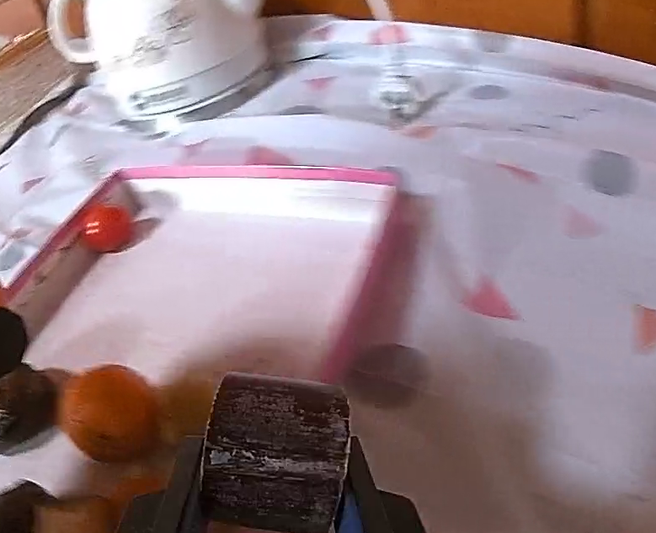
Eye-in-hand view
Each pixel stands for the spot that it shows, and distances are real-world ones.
The estimated distance from the spot at (589, 370) to the spot at (113, 259) is 0.263 m.
In this image, the depth of the spot at (296, 2) is roughly 0.486 m.
The spot at (589, 370) lies at roughly 0.197 m from the camera.
The depth of the spot at (587, 325) is 0.214 m.
From the camera's viewpoint, the farther of the spot at (113, 259) and the spot at (368, 120) is the spot at (368, 120).
From the lens, the spot at (95, 30) is about 0.382 m away.
